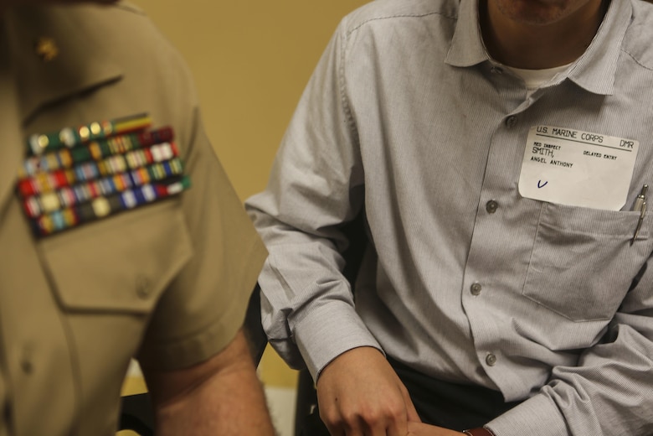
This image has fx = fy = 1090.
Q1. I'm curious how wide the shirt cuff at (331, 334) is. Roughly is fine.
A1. 8 centimetres

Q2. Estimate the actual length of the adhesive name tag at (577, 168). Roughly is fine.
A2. 13 centimetres

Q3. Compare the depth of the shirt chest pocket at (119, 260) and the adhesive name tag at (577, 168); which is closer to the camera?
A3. The shirt chest pocket

